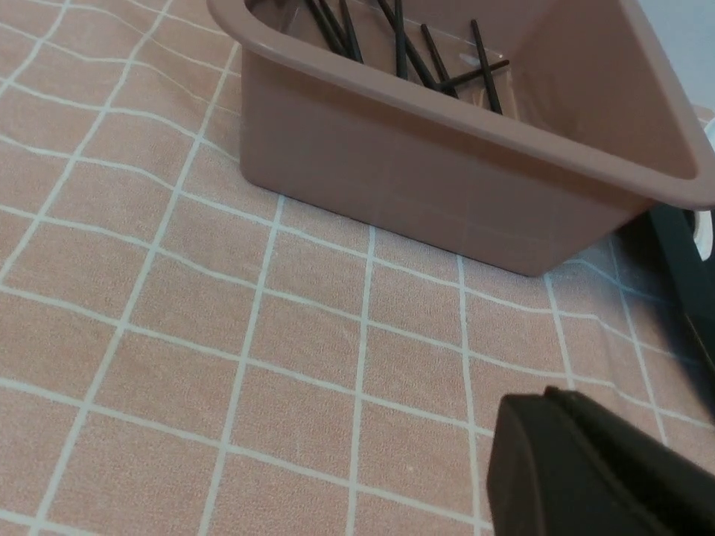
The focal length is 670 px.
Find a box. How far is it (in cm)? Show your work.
Position in the image: (395, 179)
Opposite edges: (240, 138), (708, 138)
Span in the image = 708 - 240 = 468 px
True span ~ 20.5 cm
Distance from the camera = focal length * true span / span in the image = 670 * 20.5 / 468 = 29.3 cm
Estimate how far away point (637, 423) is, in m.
0.294
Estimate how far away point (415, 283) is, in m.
0.311
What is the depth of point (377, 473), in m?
0.240
